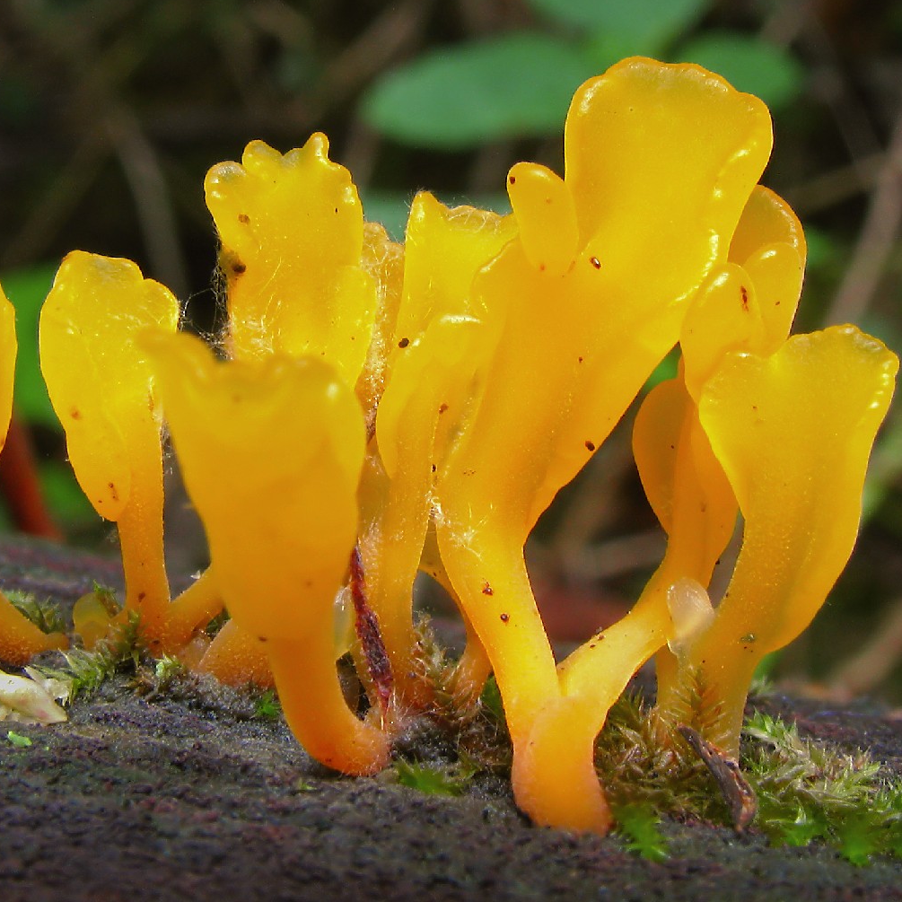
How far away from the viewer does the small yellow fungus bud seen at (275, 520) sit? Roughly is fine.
33mm
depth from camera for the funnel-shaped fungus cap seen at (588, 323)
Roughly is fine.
38mm
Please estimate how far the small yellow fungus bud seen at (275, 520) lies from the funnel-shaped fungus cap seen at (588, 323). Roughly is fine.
9mm
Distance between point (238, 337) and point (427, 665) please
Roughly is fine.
9mm
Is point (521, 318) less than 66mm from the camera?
Yep
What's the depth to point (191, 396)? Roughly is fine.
32mm
